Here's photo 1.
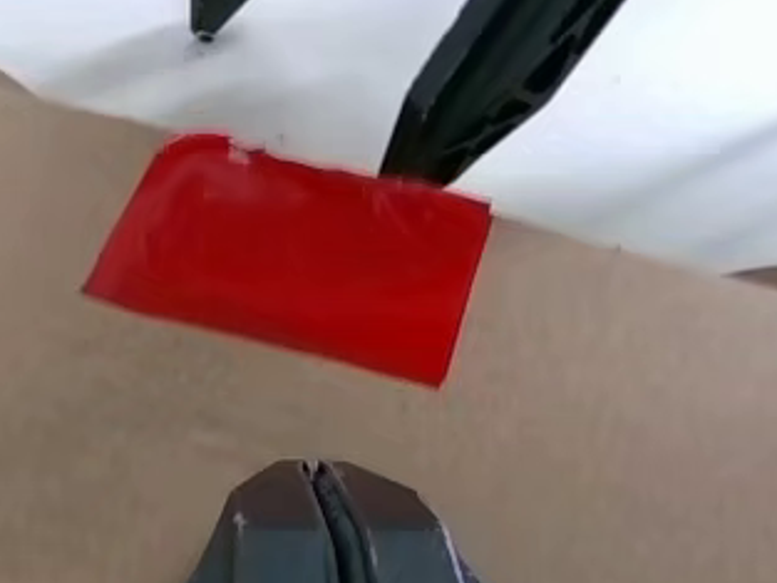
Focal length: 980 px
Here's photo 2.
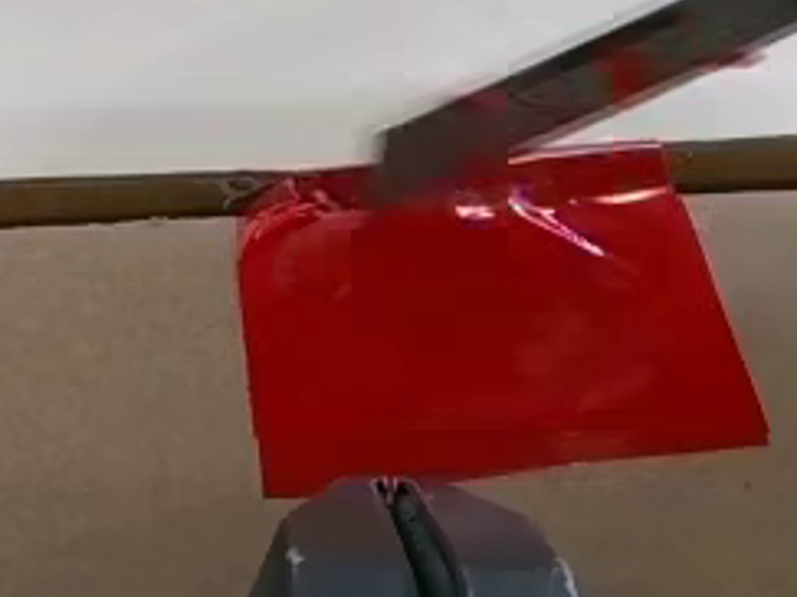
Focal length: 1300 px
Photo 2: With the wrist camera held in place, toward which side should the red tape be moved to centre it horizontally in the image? left
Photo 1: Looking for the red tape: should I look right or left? left
